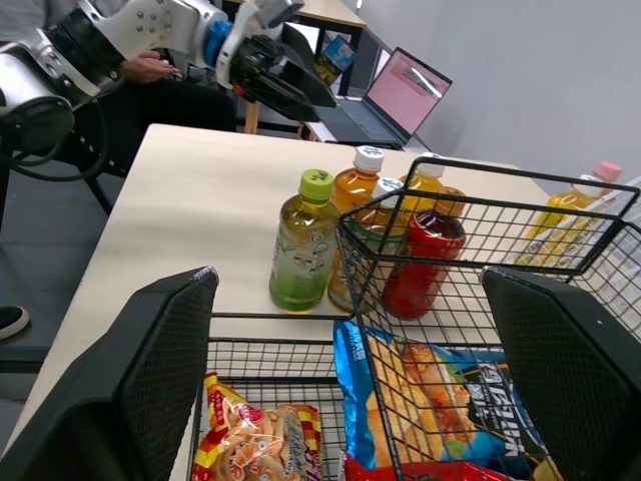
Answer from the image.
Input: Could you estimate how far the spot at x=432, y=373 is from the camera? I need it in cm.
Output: About 27.9 cm from the camera.
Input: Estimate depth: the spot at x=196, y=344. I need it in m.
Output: About 0.086 m from the camera.
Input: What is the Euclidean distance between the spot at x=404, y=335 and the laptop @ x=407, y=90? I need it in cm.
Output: Estimated: 98.1 cm.
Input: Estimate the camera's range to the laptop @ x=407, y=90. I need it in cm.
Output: Somewhere near 119.6 cm.
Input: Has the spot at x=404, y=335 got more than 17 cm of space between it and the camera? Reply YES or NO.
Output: YES
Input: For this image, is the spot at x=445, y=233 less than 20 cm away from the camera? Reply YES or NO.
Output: NO
